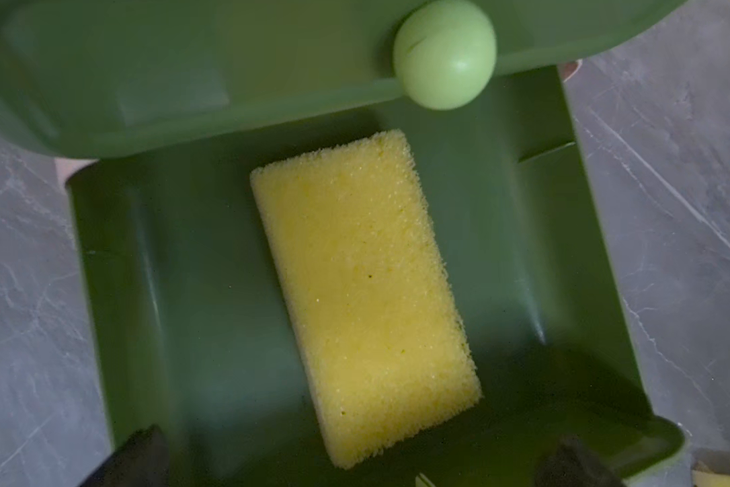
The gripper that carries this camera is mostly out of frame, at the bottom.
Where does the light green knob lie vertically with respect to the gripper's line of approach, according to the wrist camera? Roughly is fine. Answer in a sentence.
In the wrist camera image, the vertical offset of the light green knob from the gripper's pointing line is 0.07 m up.

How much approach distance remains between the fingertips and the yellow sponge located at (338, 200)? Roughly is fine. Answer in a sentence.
The forward distance from the fingertips along the gripper's pointing direction to the yellow sponge located at (338, 200) is 0.10 m.

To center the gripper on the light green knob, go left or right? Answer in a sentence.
Compared with the jaws, the light green knob is off to the right.

